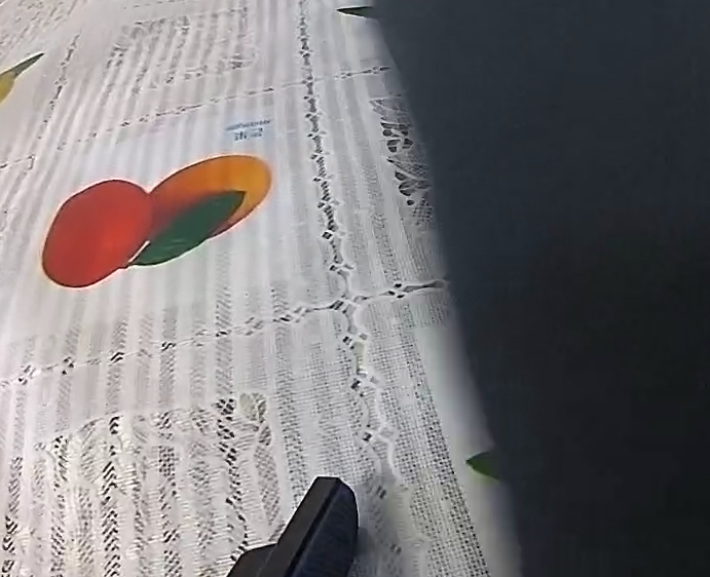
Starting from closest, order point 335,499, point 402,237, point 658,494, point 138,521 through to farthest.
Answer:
1. point 658,494
2. point 335,499
3. point 138,521
4. point 402,237

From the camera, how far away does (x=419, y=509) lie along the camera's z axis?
0.126 meters

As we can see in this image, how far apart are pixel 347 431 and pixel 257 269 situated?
0.060 meters

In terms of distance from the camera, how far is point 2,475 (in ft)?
0.479

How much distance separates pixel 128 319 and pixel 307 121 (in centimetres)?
9.9

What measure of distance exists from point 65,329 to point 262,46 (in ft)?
0.535

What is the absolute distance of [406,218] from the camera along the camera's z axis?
188mm

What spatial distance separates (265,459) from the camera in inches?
5.53

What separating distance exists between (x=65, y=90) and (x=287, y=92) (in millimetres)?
124

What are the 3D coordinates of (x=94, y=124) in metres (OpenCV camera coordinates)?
(-0.116, -0.069, 0.252)

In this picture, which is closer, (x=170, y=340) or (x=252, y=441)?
(x=252, y=441)

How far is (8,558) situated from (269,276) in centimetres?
10.5

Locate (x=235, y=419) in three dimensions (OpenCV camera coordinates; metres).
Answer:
(-0.029, 0.030, 0.148)

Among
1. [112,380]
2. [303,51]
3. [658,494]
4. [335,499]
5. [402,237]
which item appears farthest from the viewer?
[303,51]

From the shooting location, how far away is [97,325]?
0.577 ft

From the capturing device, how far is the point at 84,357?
0.552 ft

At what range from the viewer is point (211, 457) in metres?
0.143

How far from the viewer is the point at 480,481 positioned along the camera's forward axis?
129mm

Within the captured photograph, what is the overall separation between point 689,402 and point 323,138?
162mm

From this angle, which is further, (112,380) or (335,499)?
(112,380)

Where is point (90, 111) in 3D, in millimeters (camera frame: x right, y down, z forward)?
(-123, -78, 262)

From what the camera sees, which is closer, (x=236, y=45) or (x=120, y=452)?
(x=120, y=452)

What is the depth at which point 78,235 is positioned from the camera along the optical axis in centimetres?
20.5
